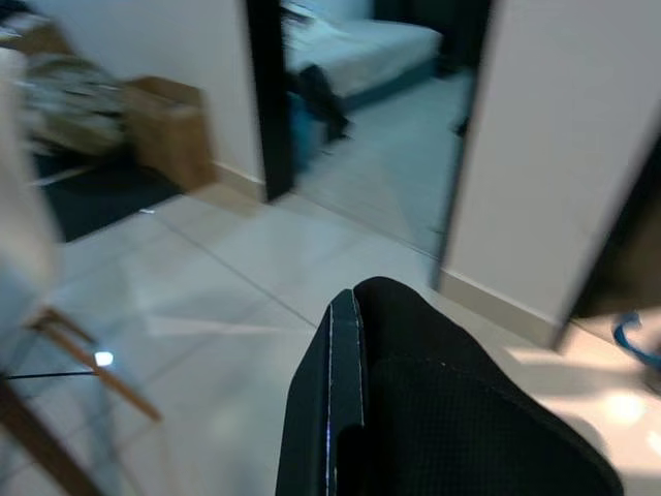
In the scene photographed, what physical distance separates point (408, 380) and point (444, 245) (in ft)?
3.723

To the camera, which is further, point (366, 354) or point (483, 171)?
point (483, 171)

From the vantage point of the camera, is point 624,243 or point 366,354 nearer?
point 366,354

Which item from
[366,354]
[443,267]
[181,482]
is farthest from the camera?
[443,267]

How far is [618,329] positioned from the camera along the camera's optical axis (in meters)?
1.125

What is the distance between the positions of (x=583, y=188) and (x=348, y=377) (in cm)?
96.6

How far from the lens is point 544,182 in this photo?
2.989 feet

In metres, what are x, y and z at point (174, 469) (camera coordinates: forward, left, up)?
(0.856, 0.324, -0.457)

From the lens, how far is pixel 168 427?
0.923 metres

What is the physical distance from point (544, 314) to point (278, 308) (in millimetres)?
710

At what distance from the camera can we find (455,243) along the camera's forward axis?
3.729 ft

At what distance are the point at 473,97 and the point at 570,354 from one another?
2.267 ft

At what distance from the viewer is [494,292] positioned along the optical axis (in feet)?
3.702

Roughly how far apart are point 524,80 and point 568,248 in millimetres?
383

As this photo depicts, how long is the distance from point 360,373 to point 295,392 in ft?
0.062

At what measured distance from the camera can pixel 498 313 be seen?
44.95 inches

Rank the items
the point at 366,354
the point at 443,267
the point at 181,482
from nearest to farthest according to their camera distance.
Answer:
the point at 366,354 → the point at 181,482 → the point at 443,267

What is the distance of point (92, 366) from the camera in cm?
83.3

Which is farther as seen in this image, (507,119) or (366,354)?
(507,119)

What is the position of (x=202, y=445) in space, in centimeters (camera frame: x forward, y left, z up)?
(89.2, 27.6, -42.5)

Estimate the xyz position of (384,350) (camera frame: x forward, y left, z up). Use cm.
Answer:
(7.8, -1.0, -2.0)

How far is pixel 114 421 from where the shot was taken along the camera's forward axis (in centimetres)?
93.2

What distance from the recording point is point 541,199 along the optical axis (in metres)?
0.933
